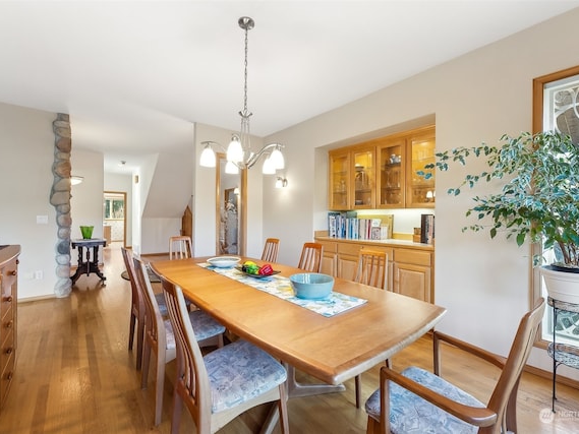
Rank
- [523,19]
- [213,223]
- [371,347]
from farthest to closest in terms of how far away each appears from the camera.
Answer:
[213,223]
[523,19]
[371,347]

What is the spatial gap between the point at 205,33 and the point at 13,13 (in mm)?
1328

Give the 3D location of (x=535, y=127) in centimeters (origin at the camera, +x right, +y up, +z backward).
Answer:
(186, 67, -206)

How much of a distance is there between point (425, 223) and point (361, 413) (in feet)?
6.68

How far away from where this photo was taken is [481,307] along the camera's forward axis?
235 centimetres

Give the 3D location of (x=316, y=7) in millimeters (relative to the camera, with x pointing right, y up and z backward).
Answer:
(191, 1449, -1890)

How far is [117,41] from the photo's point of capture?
7.37ft

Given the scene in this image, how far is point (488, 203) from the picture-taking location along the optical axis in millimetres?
2012

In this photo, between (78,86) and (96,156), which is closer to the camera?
(78,86)

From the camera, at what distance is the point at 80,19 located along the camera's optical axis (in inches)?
79.0

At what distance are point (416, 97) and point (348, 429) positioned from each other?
9.51ft

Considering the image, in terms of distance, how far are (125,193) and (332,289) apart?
29.6 ft

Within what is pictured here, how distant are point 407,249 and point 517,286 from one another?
37.2 inches

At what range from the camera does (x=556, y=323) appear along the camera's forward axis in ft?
6.37

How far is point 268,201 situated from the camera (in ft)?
15.6

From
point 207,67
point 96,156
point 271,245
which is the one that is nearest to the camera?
point 207,67

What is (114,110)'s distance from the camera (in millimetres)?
3738

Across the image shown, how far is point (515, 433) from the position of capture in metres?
1.06

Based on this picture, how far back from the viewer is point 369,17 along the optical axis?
1989mm

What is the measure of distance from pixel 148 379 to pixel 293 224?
8.92 feet

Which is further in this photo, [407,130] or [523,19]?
[407,130]

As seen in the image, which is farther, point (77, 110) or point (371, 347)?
point (77, 110)

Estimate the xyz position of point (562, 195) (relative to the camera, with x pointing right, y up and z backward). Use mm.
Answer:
(1555, 122, -1562)
